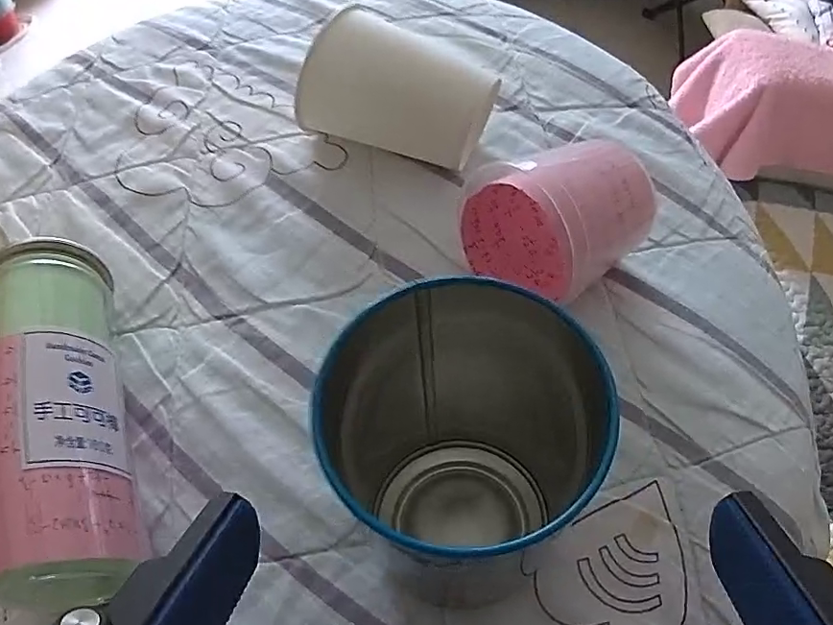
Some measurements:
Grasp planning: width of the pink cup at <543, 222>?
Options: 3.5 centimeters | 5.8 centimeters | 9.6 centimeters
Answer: 5.8 centimeters
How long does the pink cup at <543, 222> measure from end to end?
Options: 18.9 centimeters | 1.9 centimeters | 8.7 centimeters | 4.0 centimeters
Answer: 8.7 centimeters
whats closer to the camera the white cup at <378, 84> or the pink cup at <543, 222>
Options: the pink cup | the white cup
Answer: the pink cup
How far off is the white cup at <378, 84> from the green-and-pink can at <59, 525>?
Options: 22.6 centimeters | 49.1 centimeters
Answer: 22.6 centimeters
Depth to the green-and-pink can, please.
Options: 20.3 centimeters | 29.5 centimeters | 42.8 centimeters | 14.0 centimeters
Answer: 14.0 centimeters
